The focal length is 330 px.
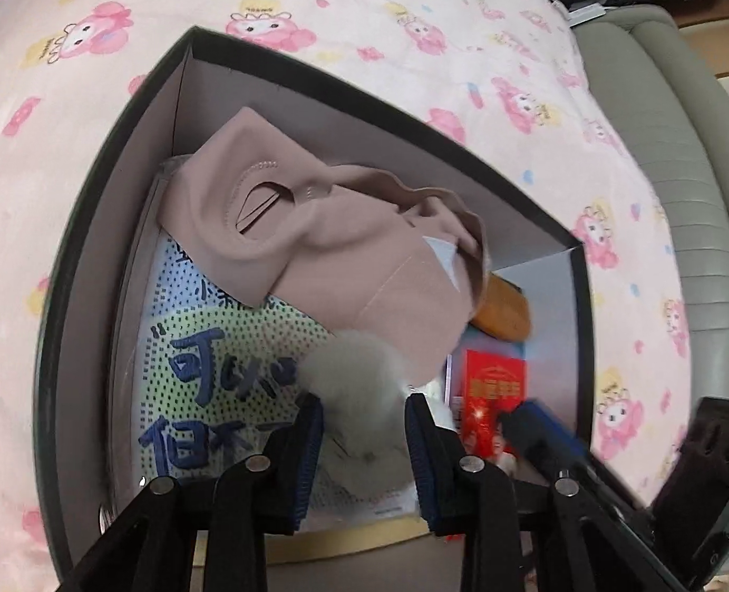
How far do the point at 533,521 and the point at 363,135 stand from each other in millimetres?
184

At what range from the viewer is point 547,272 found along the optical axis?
0.273 m

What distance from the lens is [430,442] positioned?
3.52 inches

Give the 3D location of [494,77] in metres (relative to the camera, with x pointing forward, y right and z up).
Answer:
(0.334, 0.171, 0.292)

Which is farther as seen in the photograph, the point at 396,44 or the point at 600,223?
the point at 600,223

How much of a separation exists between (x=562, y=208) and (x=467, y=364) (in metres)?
0.259

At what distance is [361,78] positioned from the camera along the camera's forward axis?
0.245 meters

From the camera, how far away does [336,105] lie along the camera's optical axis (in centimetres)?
14.5

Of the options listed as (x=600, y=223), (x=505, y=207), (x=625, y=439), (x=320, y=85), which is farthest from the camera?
(x=600, y=223)

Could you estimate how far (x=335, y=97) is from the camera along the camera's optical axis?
0.140m

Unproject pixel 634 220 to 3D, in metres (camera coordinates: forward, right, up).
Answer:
(0.346, 0.397, 0.120)

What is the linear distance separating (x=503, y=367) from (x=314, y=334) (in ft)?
0.539

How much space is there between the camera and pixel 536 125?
13.03 inches

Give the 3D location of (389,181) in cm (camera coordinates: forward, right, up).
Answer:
(18.5, 1.5, 6.8)

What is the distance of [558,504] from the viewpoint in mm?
57

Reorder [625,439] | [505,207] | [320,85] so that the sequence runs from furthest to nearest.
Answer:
[625,439] → [505,207] → [320,85]

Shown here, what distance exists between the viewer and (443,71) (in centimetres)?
30.1

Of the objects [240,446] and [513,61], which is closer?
[240,446]

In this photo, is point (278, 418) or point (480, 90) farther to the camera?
point (480, 90)

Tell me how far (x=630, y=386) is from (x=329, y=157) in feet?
1.344

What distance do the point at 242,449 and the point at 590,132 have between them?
1.845ft

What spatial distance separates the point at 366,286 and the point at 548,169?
1.048ft

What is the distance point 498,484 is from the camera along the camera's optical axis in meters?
0.066
